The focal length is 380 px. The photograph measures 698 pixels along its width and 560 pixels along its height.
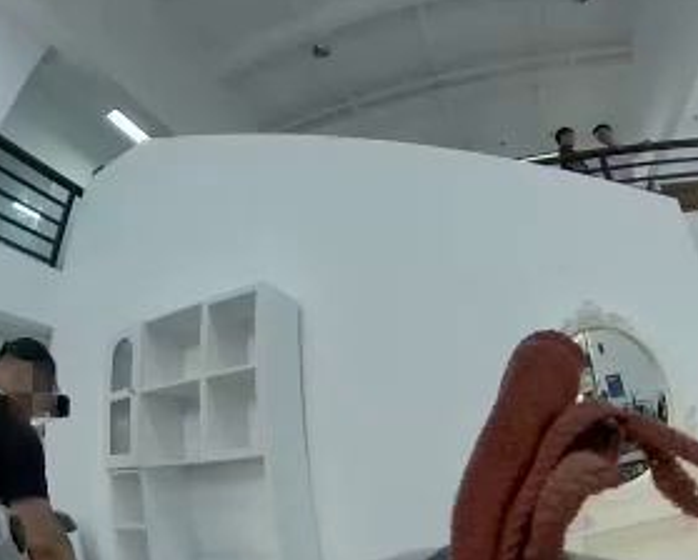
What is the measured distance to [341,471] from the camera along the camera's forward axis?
132.9 centimetres

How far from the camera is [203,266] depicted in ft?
6.520

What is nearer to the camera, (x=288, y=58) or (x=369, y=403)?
(x=369, y=403)

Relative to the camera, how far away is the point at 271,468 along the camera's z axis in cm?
121.0

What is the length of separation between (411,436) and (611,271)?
952 mm

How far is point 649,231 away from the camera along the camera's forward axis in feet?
3.759

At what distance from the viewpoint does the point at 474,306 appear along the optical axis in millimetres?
1319

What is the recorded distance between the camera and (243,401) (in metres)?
1.549

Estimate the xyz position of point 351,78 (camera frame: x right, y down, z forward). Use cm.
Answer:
(-8.7, -248.9, 473.4)

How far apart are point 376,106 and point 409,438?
4.725 metres

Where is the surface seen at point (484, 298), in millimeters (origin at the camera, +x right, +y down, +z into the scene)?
(478, 60, 1313)

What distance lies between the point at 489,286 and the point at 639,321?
0.564 metres

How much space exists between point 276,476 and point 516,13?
480.6cm

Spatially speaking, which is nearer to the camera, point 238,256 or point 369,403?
point 369,403

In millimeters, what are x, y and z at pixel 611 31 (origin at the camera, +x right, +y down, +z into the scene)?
(2713, -3120, 3433)

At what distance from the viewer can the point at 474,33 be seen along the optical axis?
3.983 m

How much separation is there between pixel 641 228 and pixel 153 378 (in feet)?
6.974

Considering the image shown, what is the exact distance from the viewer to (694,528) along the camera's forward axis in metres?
0.629

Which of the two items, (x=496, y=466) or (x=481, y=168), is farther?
(x=481, y=168)

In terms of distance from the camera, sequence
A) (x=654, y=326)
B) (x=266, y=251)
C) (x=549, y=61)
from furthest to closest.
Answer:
(x=549, y=61)
(x=266, y=251)
(x=654, y=326)

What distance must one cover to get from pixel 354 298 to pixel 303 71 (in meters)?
4.119

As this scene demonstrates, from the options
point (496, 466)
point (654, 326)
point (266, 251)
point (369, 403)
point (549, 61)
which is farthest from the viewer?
point (549, 61)

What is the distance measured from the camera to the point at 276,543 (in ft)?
3.595
